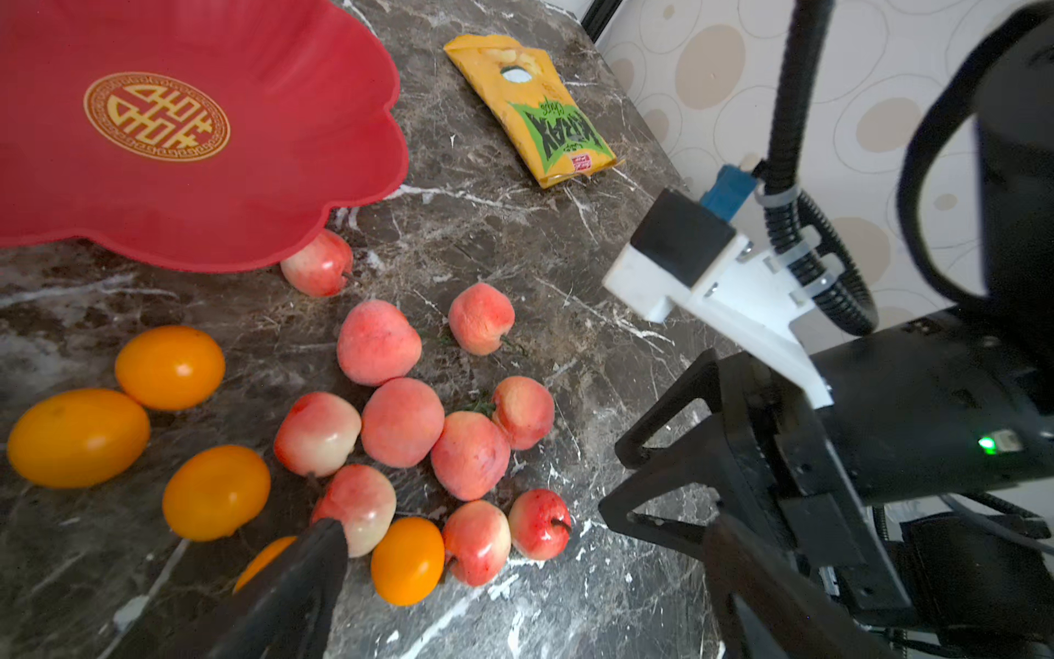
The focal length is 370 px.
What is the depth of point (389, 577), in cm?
15.9
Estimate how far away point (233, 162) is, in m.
0.219
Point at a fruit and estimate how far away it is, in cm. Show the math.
Location: (402, 423)
Endpoints: (369, 401), (434, 444)
Apparent span = sqrt((434 - 369)^2 + (444 - 401)^2) = 78 px
Physical span: about 3.8 cm
Distance = focal length * physical span / apparent span = 370 * 3.8 / 78 = 18.0 cm
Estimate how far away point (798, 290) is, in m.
0.145
